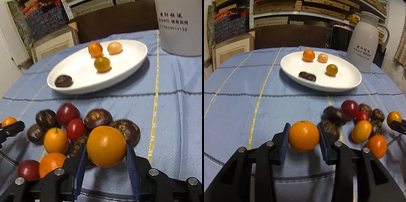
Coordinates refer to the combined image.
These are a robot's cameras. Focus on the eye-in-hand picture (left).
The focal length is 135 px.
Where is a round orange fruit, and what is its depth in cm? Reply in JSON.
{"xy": [106, 146], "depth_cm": 10.9}
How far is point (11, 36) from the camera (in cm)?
101.2
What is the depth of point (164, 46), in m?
0.313
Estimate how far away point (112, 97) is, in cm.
24.1
